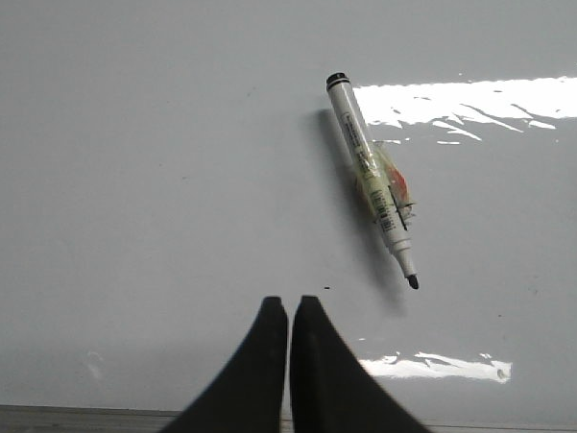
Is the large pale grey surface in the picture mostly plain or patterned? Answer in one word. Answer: Plain
So how far is the uncapped black-tipped marker near column 369, row 177 from the spot at column 221, row 60 in cm? Format: JSON Answer: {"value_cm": 13.4}
Report the depth value at the uncapped black-tipped marker near column 369, row 177. Answer in cm. Format: JSON Answer: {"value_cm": 26.8}
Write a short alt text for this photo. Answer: A slanted white marker with black ends on a light grey surface, above a dark gripper tip.
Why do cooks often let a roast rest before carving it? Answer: Resting helps the meat hold on to its juices when it is cut.
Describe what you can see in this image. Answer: A white pen with black ends lies at a slant across a small, partly hidden object on a pale grey surface, with a dark gripper tip at the bottom edge.
